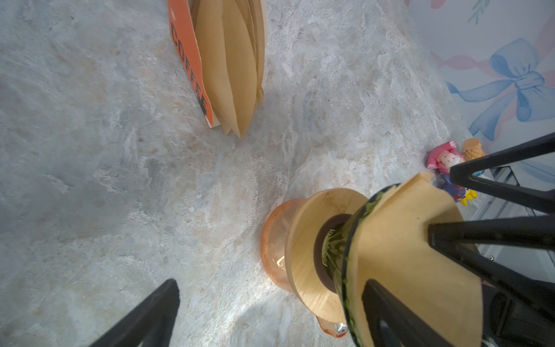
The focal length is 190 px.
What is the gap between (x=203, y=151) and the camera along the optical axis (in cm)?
23.3

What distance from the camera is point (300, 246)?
0.149m

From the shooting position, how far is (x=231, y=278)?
227 millimetres

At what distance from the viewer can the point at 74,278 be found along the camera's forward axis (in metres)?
0.185

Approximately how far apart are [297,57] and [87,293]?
0.360 meters

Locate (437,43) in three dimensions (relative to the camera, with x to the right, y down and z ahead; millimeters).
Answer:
(349, -265, 412)

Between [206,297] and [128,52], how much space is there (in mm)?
272

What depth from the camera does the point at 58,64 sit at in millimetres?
199

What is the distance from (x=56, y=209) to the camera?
0.186m

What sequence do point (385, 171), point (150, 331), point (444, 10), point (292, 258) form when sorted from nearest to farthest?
point (150, 331)
point (292, 258)
point (385, 171)
point (444, 10)

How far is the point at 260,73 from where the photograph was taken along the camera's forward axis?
20.5 centimetres

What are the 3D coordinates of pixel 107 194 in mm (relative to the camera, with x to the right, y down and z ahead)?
(-171, 16, 200)

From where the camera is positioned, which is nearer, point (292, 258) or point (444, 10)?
point (292, 258)

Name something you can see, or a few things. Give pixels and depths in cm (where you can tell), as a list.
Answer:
- round wooden collar [306, 240]: 15.1 cm
- green-tinted ribbed glass dripper [337, 249]

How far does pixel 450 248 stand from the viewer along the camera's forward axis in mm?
117

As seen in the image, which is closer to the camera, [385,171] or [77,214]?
[77,214]

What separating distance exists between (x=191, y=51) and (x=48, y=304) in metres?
0.254

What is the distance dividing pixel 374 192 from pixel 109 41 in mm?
386
